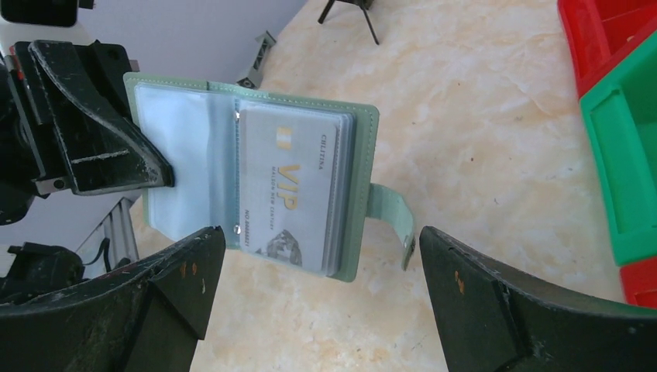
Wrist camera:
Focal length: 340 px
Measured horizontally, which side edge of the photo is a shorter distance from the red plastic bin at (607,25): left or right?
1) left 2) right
2)
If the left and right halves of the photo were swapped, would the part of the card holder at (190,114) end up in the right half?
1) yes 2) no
1)
